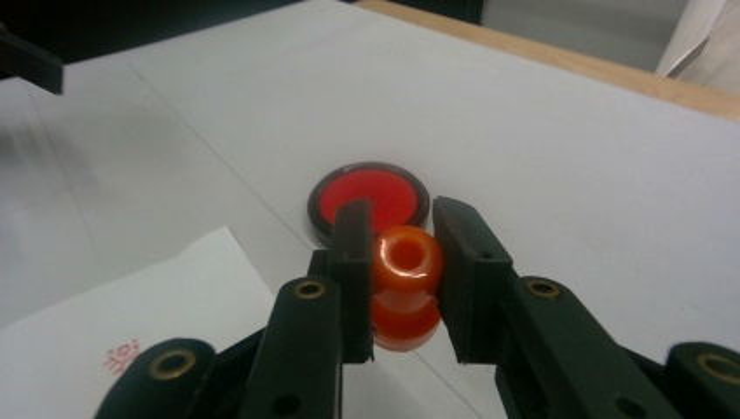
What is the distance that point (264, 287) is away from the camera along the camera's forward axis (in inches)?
7.50

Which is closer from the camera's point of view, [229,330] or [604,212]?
[229,330]

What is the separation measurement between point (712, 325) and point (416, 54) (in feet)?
1.075

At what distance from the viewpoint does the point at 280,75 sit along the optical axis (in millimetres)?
372

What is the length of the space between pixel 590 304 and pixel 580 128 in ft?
0.522

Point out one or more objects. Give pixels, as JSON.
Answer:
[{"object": "orange stamp", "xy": [402, 283]}]

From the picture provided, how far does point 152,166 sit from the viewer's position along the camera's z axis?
0.271m

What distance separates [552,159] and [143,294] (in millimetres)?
257

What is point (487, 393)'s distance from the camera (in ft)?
0.487

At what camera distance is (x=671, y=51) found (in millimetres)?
1333

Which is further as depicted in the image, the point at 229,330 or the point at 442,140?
the point at 442,140

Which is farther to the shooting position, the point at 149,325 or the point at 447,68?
the point at 447,68

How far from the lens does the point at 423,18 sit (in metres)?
0.517

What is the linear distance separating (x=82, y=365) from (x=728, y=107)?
0.488 metres

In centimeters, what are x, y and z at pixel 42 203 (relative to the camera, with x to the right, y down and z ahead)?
(-21.5, -0.4, 24.8)

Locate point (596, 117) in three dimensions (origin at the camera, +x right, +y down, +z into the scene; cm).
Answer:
(17.5, -7.0, 29.0)

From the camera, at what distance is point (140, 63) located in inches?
16.06

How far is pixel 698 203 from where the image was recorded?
0.716 ft
